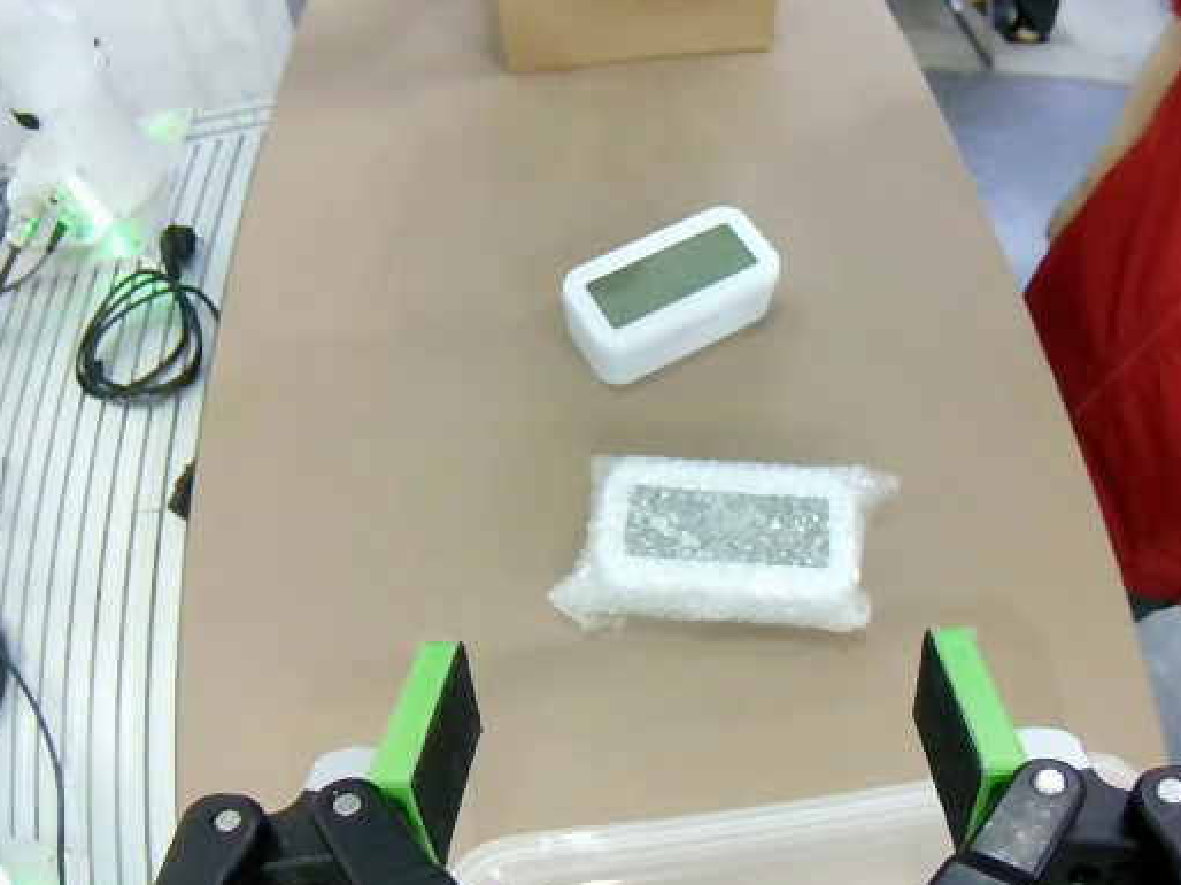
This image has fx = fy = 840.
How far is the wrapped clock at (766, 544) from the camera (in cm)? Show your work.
Actual size ~ 14.5 cm
Endpoints: (588, 541), (863, 547)
Size in the image = sqrt((863 - 588)**2 + (547 - 541)**2) = 275 px
Depth = focal length * actual size / size in the image = 840 * 14.5 / 275 = 44.3 cm
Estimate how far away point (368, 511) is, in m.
0.492
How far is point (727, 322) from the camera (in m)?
0.547
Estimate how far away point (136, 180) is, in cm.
75.4
